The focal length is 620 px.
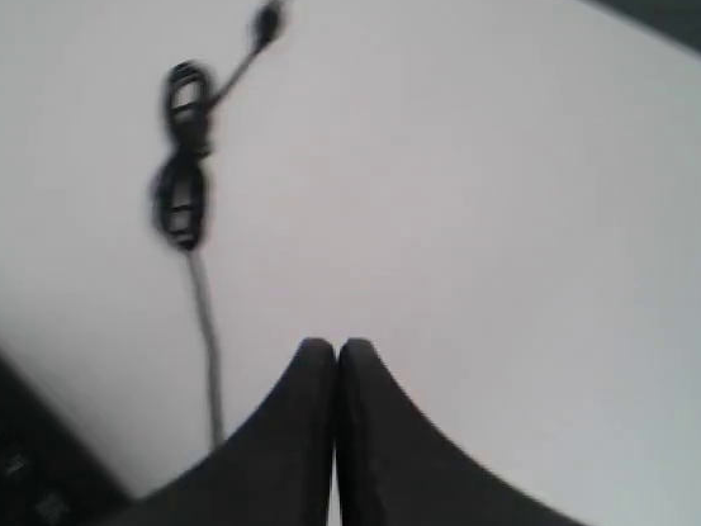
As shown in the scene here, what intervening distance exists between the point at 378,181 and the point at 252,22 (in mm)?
125

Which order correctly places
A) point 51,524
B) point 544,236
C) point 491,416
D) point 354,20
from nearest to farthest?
point 51,524 → point 491,416 → point 544,236 → point 354,20

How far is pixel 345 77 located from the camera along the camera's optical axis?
32.3 cm

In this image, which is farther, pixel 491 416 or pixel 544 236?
pixel 544 236

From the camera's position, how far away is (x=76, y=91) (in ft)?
1.07

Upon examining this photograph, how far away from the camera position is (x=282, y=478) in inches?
2.71

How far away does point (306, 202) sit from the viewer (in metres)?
0.29

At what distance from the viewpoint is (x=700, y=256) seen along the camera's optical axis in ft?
0.92

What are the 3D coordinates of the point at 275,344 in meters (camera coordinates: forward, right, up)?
(0.269, -0.032, -0.035)

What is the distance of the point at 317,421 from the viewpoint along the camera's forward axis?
0.09 meters

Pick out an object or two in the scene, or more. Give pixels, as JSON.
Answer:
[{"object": "cable", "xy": [184, 179]}]

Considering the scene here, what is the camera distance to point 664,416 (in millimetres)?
255

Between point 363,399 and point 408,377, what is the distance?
0.17 meters

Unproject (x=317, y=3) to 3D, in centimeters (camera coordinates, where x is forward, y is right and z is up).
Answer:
(34.3, -1.8, 14.4)

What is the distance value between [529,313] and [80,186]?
0.720 feet

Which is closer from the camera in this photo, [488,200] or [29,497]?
[29,497]

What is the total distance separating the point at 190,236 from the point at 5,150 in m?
0.11

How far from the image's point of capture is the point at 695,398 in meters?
0.26
